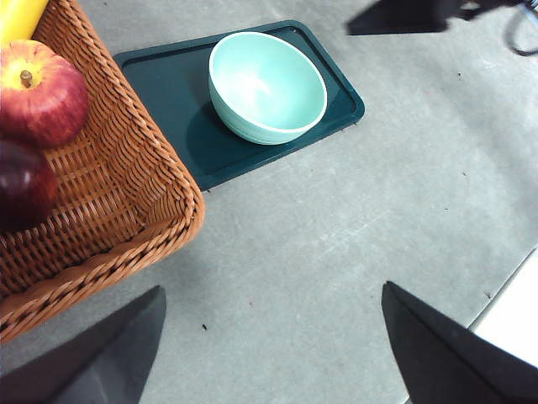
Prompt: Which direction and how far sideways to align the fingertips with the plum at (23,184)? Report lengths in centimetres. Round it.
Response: left 16 cm

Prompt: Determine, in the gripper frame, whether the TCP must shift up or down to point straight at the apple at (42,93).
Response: up

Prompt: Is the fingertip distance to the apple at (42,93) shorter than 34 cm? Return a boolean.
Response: true

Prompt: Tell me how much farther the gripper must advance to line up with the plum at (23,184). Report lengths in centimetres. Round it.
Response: about 12 cm

